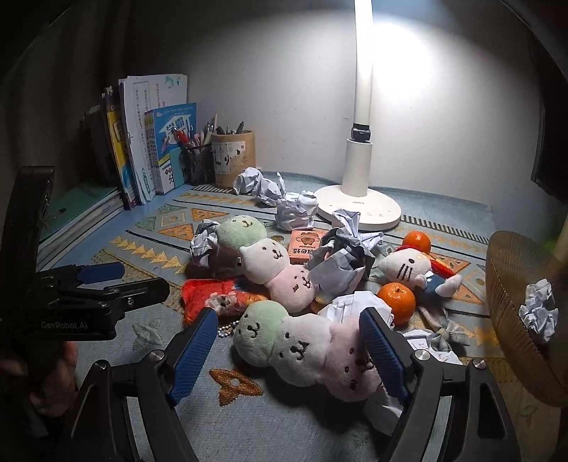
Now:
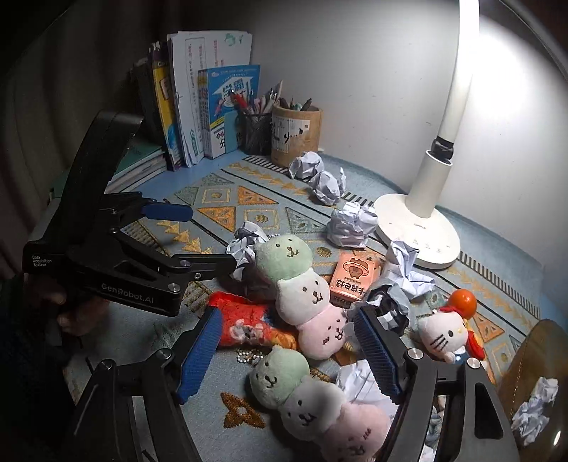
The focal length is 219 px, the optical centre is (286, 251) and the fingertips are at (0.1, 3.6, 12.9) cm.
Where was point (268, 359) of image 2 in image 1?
[246, 311]
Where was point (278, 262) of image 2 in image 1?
[236, 232]
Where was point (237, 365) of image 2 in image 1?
[220, 340]
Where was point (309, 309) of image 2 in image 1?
[273, 264]
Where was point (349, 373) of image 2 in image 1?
[327, 309]
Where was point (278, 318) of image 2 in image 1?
[247, 283]
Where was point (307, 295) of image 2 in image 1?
[267, 253]
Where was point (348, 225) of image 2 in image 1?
[293, 209]
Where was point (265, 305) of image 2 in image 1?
[233, 279]
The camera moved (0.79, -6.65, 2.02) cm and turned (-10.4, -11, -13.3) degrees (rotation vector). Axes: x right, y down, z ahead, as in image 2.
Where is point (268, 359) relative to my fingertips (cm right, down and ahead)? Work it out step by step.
Match in image 1: (246, 311)
Lens distortion: too large to triangulate
Estimated depth ≈ 14.4 cm
Right of the camera ≈ -1.3 cm
Down from the camera ≈ 7.7 cm
From the fingertips = (right, down, depth) - fingertips = (-1.3, 7.7, 14.4) - (0.1, 3.6, 12.9) = (-1.4, 4.1, 1.5) cm
If I closed now, would that point be between the fingertips? no
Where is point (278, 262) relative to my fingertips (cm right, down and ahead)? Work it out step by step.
Match in image 1: (236, 232)
Lens distortion: small
Without the rotation = (236, 232) rotated by (10.4, 11, 13.3) degrees = (288, 186)
Parallax in y = 186 - 262 = -76 px
Pixels from centre = 186 - 251 = -65 px
Depth = (focal length · move down - pixels from centre · move ahead) / parallax = (219 · (-6.65) - (-65) · 2.02) / (-76) = (-1456.35 - (-131.3)) / (-76) = -1325.05 / (-76) = 17.4 cm
Right of the camera = (x - centre x) · depth / focal length = (278 - 286) · 17.4 / 219 = -0.6 cm
Down from the camera = (y - centre y) · depth / focal length = (262 - 251) · 17.4 / 219 = 0.9 cm
From the fingertips = (right, down, depth) - fingertips = (-0.6, 0.9, 17.4) - (0.1, 3.6, 12.9) = (-0.7, -2.7, 4.5) cm
If I closed now, would that point be between the fingertips? no
